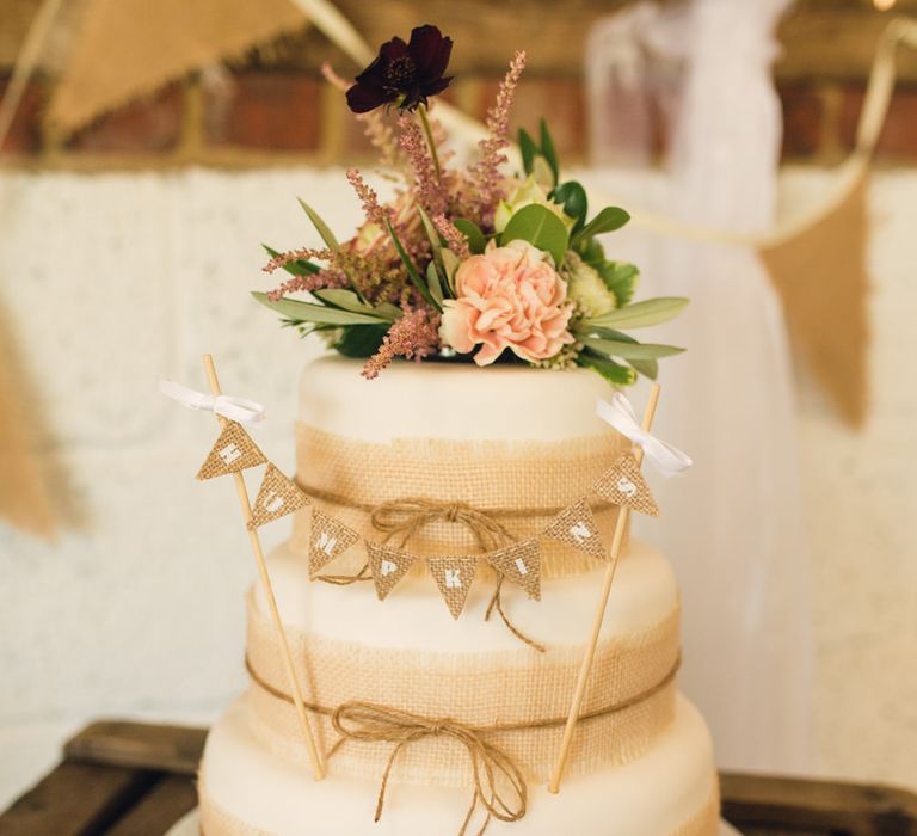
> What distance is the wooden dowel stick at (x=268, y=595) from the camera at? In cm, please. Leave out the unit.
72.8
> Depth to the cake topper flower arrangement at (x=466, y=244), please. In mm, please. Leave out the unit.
713
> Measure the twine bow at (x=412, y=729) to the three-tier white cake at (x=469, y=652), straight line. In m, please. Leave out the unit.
0.042
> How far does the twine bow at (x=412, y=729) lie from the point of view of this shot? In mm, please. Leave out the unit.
712
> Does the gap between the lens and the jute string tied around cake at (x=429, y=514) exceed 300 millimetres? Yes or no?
yes
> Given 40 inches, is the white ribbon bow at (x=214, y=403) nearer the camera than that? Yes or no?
yes
